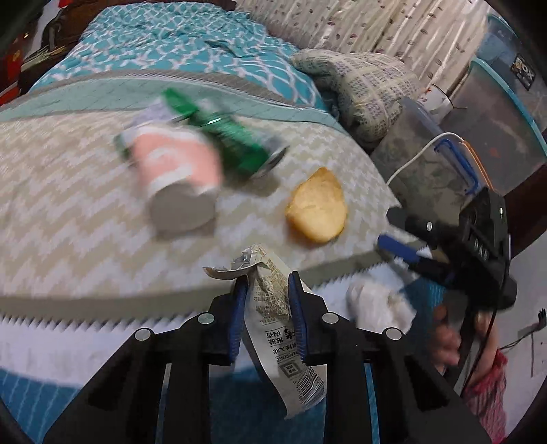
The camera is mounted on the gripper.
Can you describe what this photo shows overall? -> A black gripper reaches over a zigzag-patterned surface with several small objects scattered on it. Patterned teal and white fabric and a cushion are at the far edge, and a grey container stands to the right. Another black device is visible at the right side, with a hand near it.
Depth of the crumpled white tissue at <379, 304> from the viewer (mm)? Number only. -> 153
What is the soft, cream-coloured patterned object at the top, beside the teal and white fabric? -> It looks like a pillow or cushion.
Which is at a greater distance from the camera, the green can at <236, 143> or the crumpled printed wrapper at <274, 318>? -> green can
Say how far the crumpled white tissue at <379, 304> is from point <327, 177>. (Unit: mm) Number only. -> 151
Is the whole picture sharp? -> No, parts have motion blur.
